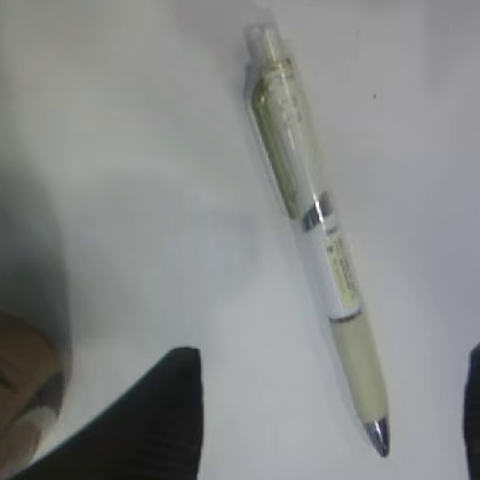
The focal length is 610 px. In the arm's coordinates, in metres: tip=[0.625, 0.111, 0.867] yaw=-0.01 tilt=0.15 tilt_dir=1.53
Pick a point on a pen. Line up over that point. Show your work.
Pen: at (277, 100)
Going straight down, the gripper lands at: (331, 274)
Offset right in the picture ≈ -0.017 m
Offset up in the picture ≈ 0.055 m
Picture right, in the arm's axes = (cos(yaw), sin(yaw)) = (cos(-0.01), sin(-0.01)) = (1.000, -0.010)
Picture up, in the arm's axes = (-sin(yaw), cos(yaw)) = (0.010, 1.000)
Move = offset right × picture right + offset up × picture up = -0.017 × (1.000, -0.010) + 0.055 × (0.010, 1.000) = (-0.016, 0.055) m
Goal = tip + move = (0.625, 0.111) + (-0.016, 0.055) = (0.609, 0.166) m
Length of the move = √((-0.016)² + 0.055²) = 0.057 m
Lined up already (within 0.02 m)? 0.057 ≥ 0.02, so no
